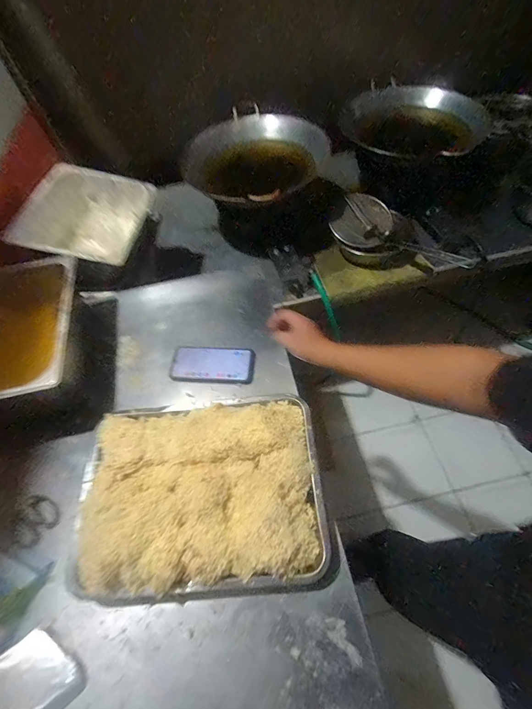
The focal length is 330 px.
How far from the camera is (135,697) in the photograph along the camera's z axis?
43.6cm

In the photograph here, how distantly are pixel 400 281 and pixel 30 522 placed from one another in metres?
1.082

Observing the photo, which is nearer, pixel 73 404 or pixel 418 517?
pixel 73 404

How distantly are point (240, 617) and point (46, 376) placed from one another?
474 millimetres

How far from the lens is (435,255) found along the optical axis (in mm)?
974

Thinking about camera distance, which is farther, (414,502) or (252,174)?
(414,502)

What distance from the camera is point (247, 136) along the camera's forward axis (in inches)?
45.42

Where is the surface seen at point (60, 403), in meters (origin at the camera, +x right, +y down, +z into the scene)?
(-0.409, 0.097, 0.660)

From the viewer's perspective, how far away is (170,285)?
2.692 ft

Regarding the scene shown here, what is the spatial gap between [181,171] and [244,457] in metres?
1.004

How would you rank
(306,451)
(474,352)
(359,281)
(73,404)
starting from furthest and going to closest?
(359,281) > (73,404) > (306,451) > (474,352)

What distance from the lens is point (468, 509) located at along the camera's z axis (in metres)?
1.214

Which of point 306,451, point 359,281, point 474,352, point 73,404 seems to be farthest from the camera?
point 359,281

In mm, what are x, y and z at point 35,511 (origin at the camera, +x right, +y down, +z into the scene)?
(-393, 267, 563)

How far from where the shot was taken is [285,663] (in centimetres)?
44.4

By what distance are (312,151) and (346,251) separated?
38.6 centimetres

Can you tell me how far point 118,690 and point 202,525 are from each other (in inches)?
9.00

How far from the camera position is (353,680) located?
0.430 metres

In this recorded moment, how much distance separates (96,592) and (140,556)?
0.090 m

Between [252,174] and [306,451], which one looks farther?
[252,174]

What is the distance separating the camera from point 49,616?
1.586 feet

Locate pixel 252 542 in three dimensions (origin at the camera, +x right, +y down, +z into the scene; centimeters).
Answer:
(-1.8, 25.8, 45.6)

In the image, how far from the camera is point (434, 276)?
3.248 feet
